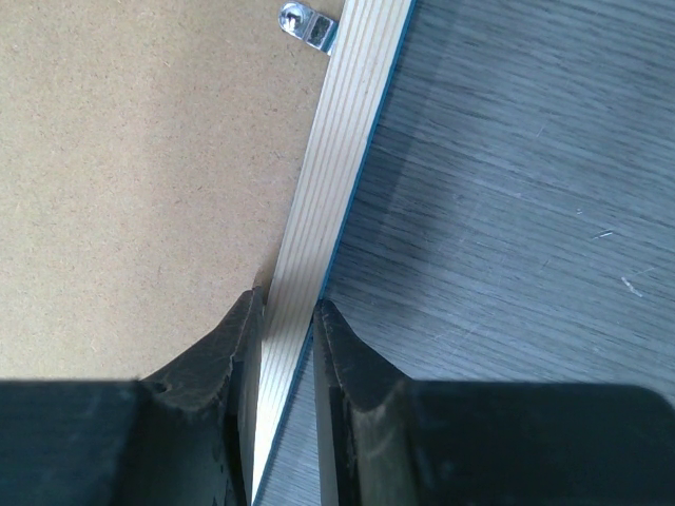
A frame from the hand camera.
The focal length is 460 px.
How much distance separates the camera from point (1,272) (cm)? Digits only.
17.8
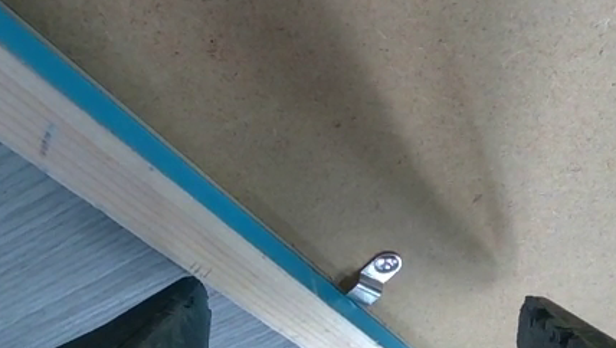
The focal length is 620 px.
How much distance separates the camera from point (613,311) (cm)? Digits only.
17.6
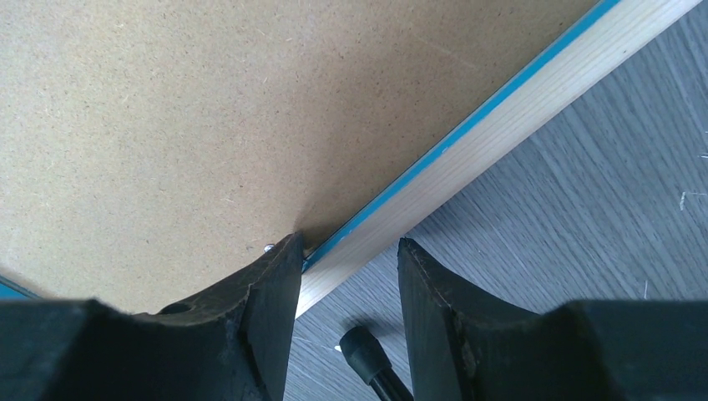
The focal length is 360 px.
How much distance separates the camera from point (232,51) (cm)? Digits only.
11.7
